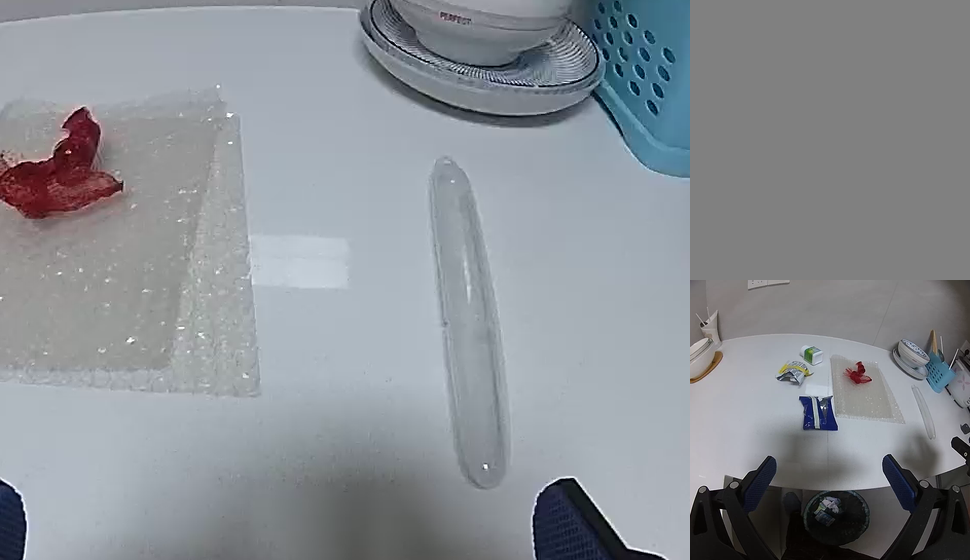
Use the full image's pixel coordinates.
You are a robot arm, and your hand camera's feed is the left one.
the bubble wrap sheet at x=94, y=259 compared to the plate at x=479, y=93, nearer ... The bubble wrap sheet.
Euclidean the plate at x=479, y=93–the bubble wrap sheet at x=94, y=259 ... 10.4 inches.
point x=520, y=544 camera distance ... 9.7 inches.
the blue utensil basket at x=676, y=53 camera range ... 14.6 inches.
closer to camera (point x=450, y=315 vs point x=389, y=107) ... Point x=450, y=315.
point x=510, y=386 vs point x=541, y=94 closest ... Point x=510, y=386.
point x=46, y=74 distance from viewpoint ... 18.0 inches.
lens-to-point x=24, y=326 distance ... 11.7 inches.
